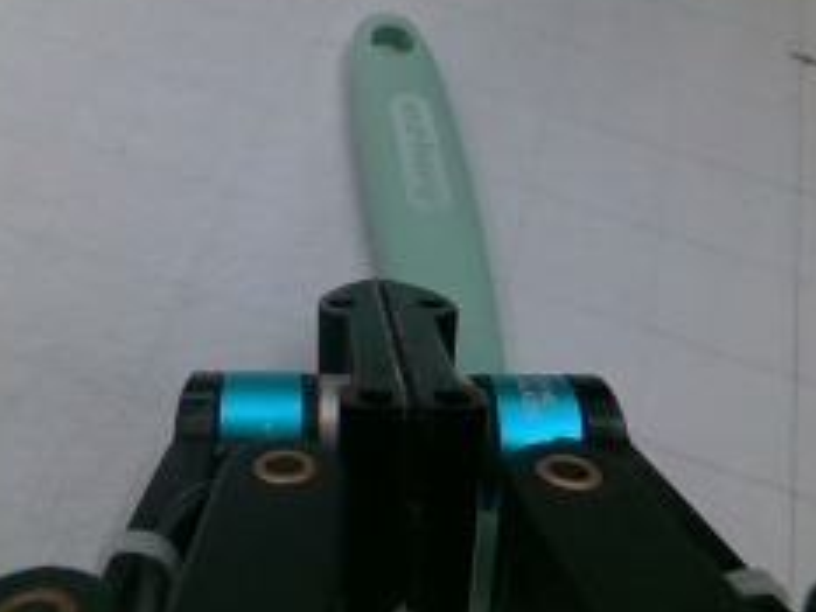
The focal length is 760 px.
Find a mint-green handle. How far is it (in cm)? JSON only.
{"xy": [415, 166], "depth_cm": 12.5}
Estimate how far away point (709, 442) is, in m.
0.115
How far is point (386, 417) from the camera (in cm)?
7.3
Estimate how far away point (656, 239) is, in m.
0.132
